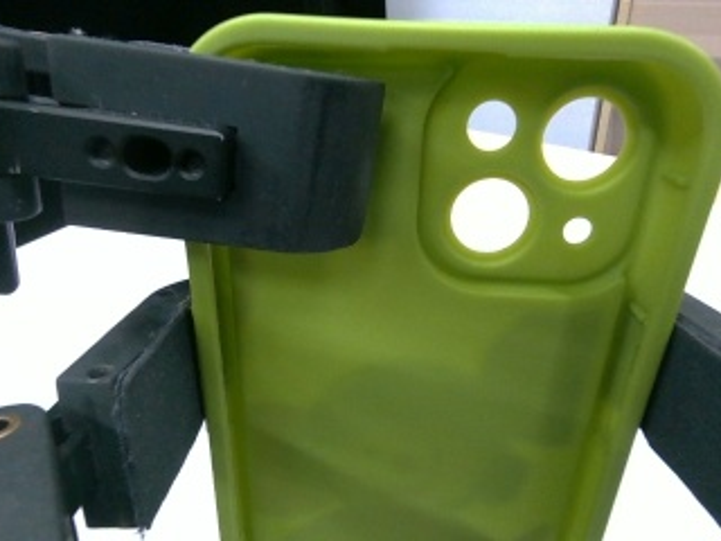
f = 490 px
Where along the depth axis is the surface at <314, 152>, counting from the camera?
It's about 2.4 in away.
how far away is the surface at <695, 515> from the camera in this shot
The camera is 7.1 in from the surface at <695, 515>.
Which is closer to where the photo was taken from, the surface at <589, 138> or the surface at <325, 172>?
Pretty sure it's the surface at <325, 172>.
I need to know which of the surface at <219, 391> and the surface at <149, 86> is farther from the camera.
I'd go with the surface at <219, 391>.
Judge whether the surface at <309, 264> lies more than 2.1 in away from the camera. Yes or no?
Yes
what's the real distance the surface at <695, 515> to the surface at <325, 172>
Somewhere around 8.0 in.
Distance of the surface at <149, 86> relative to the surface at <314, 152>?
Around 0.8 in.
